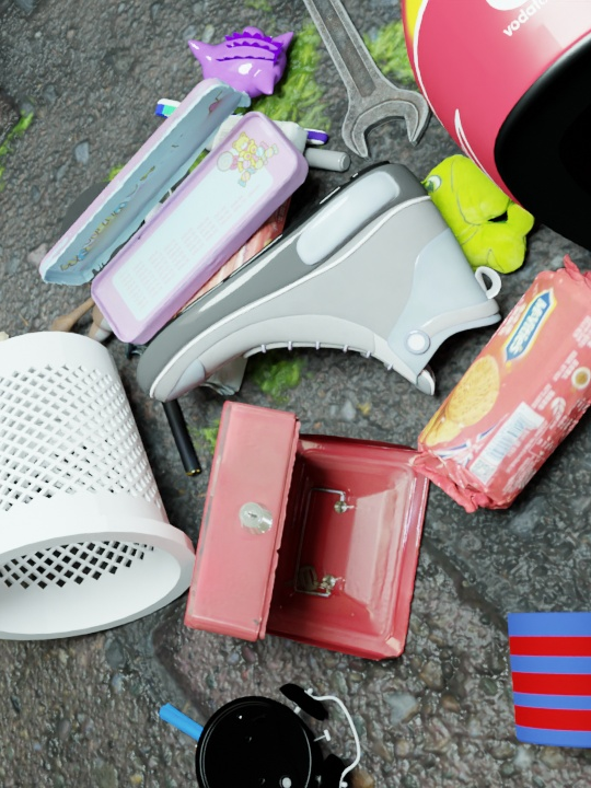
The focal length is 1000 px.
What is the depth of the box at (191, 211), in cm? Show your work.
Endpoints: (285, 131), (95, 336)
Physical size ≈ 22.0 cm
Size in the image = sqrt((285 - 95)^2 + (336 - 131)^2) = 280 px
Depth = focal length * physical size / size in the image = 1000 * 22.0 / 280 = 78.6 cm
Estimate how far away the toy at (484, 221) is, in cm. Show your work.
Endpoints: (427, 174), (524, 262)
Physical size ≈ 9.6 cm
Size in the image = sqrt((524 - 427)^2 + (262 - 174)^2) = 131 px
Depth = focal length * physical size / size in the image = 1000 * 9.6 / 131 = 73.3 cm
